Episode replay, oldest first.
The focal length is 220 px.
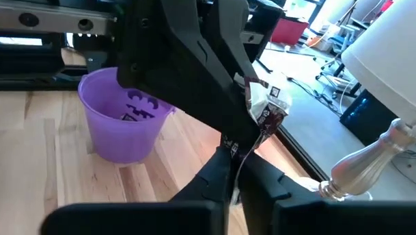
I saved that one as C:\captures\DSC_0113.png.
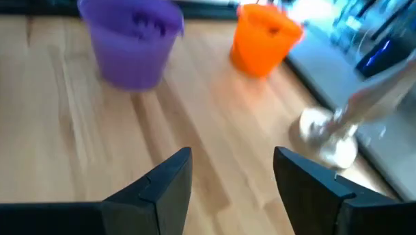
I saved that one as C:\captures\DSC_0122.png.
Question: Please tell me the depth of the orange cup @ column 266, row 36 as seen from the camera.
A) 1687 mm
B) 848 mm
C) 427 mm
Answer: C

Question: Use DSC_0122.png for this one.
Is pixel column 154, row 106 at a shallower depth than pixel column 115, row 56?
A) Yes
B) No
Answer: B

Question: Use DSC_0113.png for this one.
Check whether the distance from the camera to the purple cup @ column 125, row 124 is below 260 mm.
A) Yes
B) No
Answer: B

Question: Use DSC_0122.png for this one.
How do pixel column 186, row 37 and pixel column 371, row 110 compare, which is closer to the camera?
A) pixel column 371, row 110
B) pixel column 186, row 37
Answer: A

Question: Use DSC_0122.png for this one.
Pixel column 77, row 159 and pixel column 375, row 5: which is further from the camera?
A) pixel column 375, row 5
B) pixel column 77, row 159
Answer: A

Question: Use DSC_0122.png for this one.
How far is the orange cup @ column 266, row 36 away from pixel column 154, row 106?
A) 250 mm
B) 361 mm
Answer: A

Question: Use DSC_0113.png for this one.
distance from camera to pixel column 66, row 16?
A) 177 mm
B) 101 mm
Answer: B

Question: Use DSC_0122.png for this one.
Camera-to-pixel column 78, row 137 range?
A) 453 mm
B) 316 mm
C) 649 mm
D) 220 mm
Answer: B

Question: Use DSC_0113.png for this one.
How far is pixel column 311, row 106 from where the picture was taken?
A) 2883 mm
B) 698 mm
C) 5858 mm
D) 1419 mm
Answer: A

